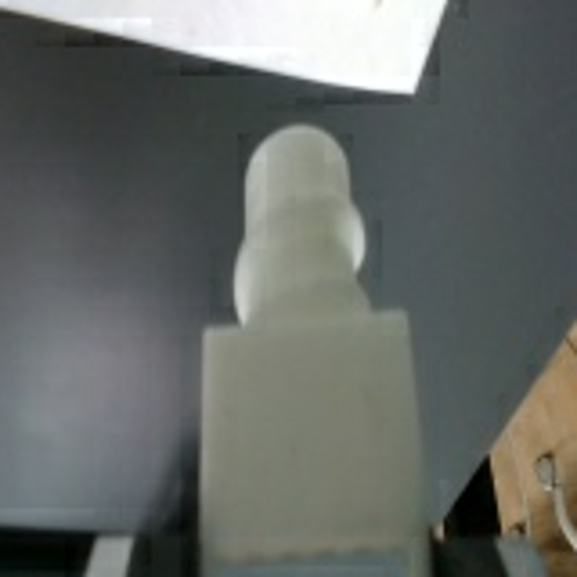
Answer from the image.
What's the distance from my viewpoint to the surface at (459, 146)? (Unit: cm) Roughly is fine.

25

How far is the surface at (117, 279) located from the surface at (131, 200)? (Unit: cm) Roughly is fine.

4

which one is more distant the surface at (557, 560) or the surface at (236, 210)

surface at (557, 560)

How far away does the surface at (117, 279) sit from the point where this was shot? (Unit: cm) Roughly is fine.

29

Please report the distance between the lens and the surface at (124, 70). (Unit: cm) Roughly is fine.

22

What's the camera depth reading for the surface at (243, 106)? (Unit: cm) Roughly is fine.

24

